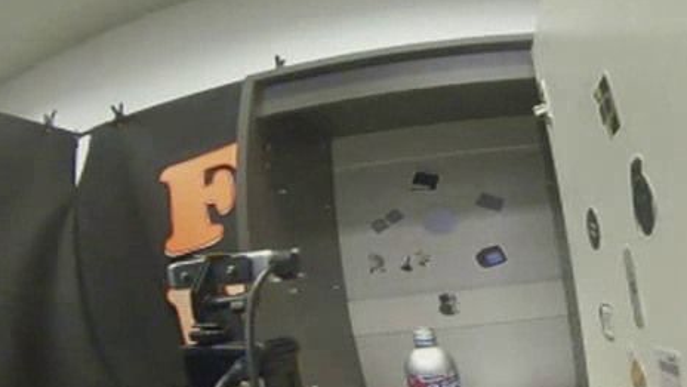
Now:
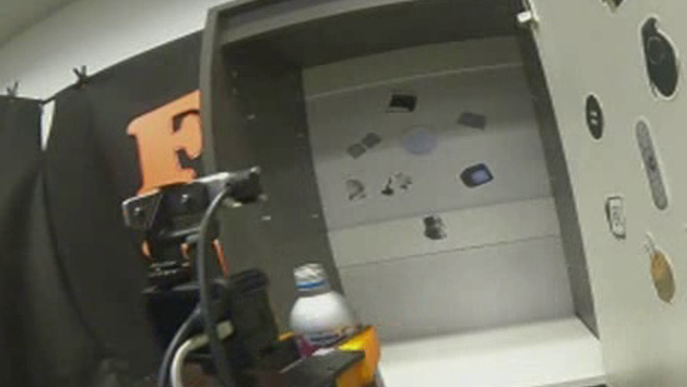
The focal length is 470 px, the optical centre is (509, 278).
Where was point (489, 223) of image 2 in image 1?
[500, 302]
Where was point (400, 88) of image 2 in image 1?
[423, 165]
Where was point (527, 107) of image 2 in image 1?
[541, 192]
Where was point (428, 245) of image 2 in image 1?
[442, 320]
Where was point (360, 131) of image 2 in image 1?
[384, 206]
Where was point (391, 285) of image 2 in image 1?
[405, 355]
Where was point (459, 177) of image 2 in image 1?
[475, 257]
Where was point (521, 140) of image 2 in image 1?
[535, 223]
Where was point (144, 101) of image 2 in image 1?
[178, 149]
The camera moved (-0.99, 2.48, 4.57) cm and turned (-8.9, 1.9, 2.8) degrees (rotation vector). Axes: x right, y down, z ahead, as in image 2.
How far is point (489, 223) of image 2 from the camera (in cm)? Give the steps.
Match in image 1: (500, 302)
Lens distortion: too large to triangulate
Depth by eye: about 90.7 cm
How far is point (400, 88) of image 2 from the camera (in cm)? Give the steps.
Match in image 1: (423, 165)
Lens distortion: too large to triangulate
Depth by eye: about 81.0 cm
